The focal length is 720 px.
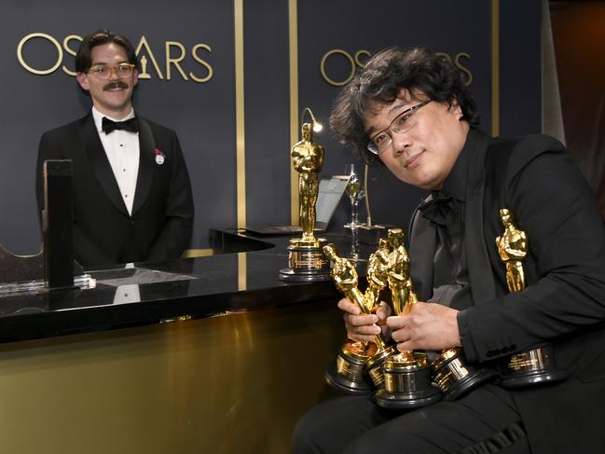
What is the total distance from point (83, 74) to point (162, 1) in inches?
27.8

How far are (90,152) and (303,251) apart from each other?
209cm

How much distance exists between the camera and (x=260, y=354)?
2.15 m

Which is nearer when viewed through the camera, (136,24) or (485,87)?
(136,24)

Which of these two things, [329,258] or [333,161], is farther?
[333,161]

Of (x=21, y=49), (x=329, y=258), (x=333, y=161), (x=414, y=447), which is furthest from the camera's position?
(x=333, y=161)

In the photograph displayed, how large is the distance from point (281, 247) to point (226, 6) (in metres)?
1.95

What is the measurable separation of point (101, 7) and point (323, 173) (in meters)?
1.69

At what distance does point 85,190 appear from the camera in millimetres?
3793

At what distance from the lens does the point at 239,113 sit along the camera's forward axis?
446 cm

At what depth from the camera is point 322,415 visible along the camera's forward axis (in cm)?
187

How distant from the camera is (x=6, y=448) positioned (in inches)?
69.3

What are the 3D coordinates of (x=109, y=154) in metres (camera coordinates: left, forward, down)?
(1.05, 3.92, -0.40)

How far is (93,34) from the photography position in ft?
12.6

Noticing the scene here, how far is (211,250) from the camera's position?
4.44 m

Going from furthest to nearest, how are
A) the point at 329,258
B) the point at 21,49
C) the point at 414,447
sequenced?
1. the point at 21,49
2. the point at 329,258
3. the point at 414,447

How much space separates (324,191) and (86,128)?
1350 millimetres

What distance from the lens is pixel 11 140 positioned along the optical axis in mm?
4004

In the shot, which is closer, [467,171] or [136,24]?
[467,171]

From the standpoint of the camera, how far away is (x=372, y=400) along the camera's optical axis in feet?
6.15

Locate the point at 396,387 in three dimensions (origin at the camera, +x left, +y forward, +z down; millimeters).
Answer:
(-224, 1711, 381)

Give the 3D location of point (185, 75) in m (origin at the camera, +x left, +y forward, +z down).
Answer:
(0.70, 4.30, -0.91)

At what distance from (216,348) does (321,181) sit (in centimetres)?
238
